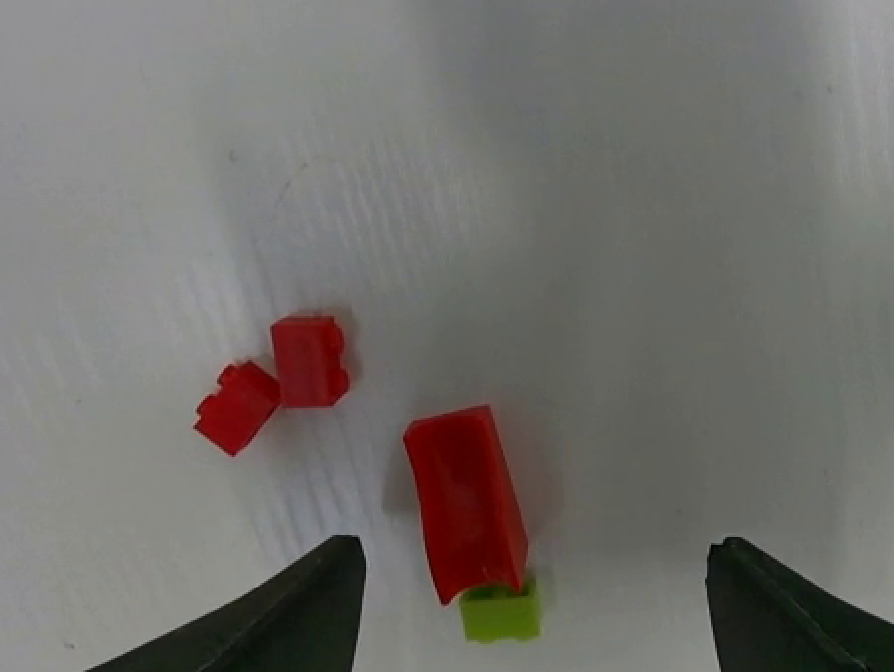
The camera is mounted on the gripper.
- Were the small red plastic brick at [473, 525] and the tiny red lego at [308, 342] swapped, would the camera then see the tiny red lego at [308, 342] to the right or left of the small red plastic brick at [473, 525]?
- Right
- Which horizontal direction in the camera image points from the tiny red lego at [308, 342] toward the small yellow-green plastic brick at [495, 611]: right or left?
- Right
